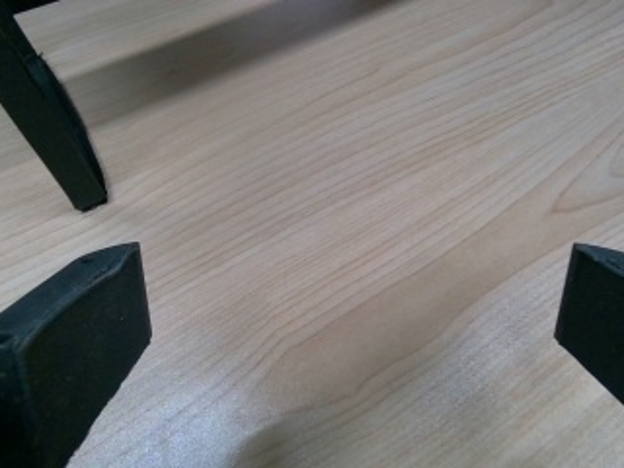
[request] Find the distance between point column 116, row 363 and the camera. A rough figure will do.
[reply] about 3 inches
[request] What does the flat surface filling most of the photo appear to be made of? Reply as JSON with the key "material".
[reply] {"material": "wood or wood-grain laminate"}
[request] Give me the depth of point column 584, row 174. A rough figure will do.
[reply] about 6 inches
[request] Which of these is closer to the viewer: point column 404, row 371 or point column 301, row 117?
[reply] point column 404, row 371
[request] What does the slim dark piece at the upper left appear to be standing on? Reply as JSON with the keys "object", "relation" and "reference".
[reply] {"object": "slim black leg-like piece", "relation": "on", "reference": "light wood-grain surface"}
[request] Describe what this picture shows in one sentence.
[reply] A close view of a light wood-grain surface, with black gripper fingers at the left and right edges and a slim black leg-like piece at the upper left.
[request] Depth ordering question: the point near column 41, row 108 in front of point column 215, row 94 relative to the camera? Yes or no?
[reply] yes
